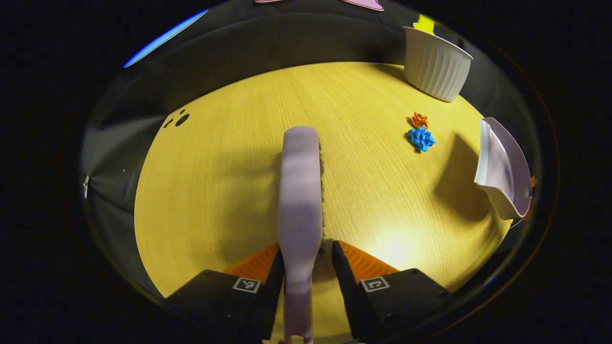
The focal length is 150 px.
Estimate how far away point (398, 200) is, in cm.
15.1
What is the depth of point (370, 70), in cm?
30.5
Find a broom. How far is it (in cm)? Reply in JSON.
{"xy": [300, 191], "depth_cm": 11.6}
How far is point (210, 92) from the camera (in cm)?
31.5
